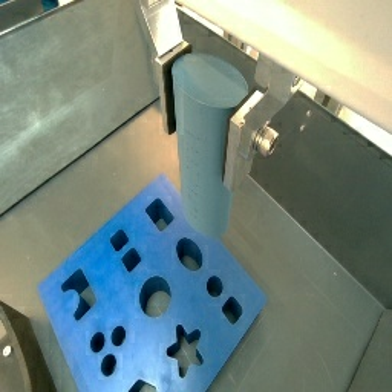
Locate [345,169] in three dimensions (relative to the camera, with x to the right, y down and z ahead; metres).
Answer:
(0.212, -0.028, 0.327)

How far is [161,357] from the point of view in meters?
0.297

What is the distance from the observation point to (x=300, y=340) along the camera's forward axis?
35.0cm

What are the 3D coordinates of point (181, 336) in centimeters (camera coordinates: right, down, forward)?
(-1.5, 15.3, 34.7)

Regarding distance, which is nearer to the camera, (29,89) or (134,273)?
(134,273)

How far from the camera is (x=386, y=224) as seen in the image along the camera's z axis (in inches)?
12.48

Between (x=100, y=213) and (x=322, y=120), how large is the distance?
0.384m

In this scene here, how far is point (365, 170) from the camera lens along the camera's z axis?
308mm

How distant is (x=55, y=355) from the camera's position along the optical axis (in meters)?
0.341

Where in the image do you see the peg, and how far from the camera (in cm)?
(202, 155), 13.3 cm

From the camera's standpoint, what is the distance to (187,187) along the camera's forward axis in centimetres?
15.8

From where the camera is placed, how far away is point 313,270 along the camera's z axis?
1.302 feet

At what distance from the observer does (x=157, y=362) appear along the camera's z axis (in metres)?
0.294

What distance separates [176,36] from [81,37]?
1.367ft

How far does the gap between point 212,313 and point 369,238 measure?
0.243 meters

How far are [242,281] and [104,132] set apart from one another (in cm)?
38.3

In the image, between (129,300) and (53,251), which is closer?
(129,300)

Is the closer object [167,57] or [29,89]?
[167,57]
